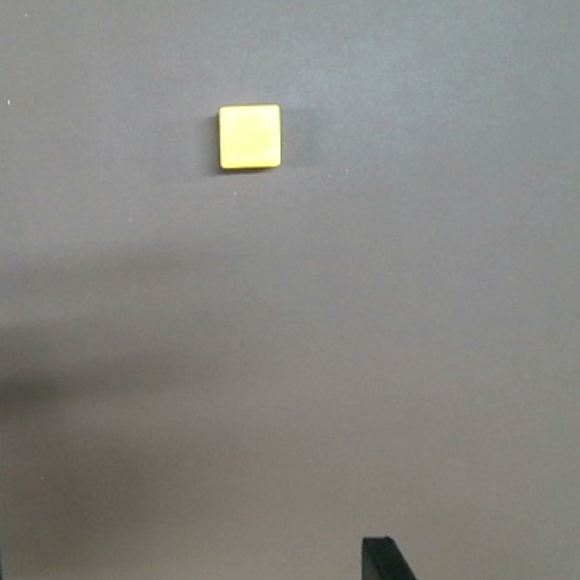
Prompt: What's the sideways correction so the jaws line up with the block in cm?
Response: About 3.7 centimeters right, I think.

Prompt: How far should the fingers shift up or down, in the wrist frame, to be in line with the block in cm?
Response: Estimate: 17.8 centimeters up.

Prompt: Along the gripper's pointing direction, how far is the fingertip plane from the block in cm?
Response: About 37.9 centimeters.

